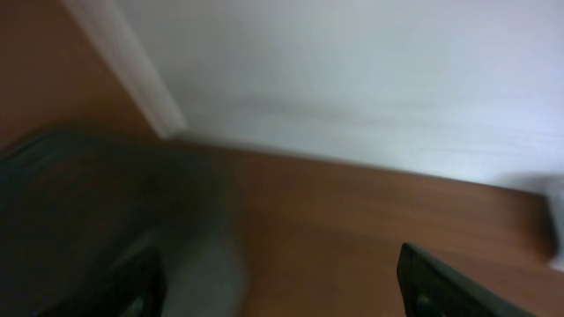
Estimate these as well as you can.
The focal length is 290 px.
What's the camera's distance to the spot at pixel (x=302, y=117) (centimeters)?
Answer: About 55.1 centimeters.
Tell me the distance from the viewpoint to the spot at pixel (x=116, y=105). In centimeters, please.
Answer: About 59.7 centimeters.
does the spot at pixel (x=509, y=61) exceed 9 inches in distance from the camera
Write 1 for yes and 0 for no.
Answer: 1
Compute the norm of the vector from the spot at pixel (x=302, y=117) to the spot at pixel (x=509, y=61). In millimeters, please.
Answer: About 319 millimeters.
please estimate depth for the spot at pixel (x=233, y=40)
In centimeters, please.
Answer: About 45.7 centimeters.
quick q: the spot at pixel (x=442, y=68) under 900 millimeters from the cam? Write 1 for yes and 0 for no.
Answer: 1
